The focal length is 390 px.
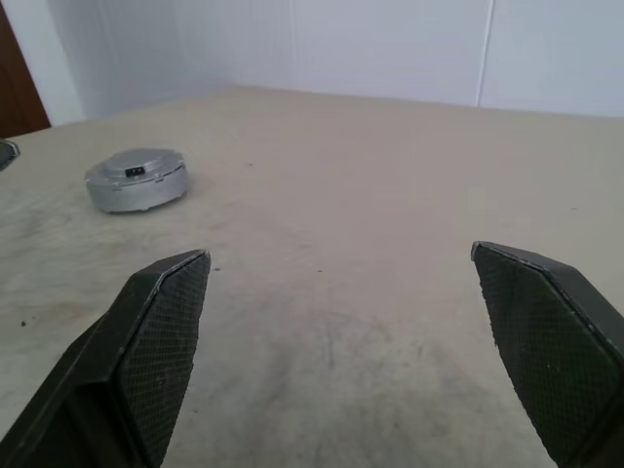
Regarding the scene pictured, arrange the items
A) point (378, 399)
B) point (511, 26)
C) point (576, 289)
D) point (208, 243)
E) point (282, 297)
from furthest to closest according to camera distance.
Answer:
point (511, 26), point (208, 243), point (282, 297), point (378, 399), point (576, 289)

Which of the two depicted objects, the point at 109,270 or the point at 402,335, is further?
the point at 109,270

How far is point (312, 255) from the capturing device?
262 mm

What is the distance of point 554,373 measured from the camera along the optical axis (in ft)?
0.228

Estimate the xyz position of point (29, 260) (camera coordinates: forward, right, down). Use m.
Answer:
(0.280, -0.204, 0.019)

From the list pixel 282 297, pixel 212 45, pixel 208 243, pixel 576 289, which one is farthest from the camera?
pixel 212 45

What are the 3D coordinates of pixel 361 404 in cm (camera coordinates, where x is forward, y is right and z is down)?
(16.4, 2.3, 7.3)

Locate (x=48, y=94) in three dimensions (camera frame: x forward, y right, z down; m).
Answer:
(1.017, -0.692, -0.377)

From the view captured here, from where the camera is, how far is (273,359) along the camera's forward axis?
189mm

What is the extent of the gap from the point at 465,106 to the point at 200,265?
60.3cm

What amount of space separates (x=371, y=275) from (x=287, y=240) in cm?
7.2

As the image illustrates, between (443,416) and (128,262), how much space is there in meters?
0.221

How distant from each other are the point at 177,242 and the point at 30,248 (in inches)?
4.67

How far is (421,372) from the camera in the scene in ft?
0.573

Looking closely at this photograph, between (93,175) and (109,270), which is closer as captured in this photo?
(109,270)

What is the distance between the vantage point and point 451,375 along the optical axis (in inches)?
6.76

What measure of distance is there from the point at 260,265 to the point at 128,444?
0.193m

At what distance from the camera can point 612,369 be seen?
5.7cm

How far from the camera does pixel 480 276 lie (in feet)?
0.320

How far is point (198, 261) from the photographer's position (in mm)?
96

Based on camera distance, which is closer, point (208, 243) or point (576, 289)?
point (576, 289)

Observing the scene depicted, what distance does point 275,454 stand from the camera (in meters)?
0.148
